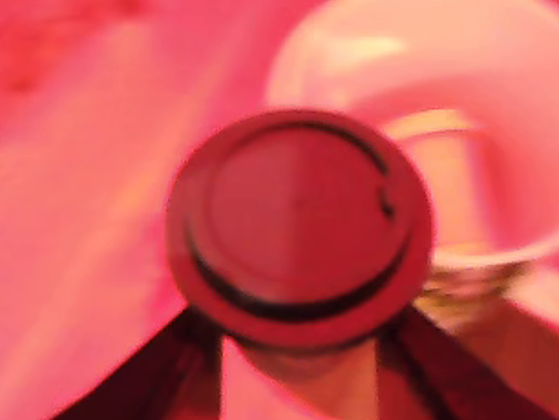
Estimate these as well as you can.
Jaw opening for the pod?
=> ~0.032 m
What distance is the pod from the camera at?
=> ~0.096 m
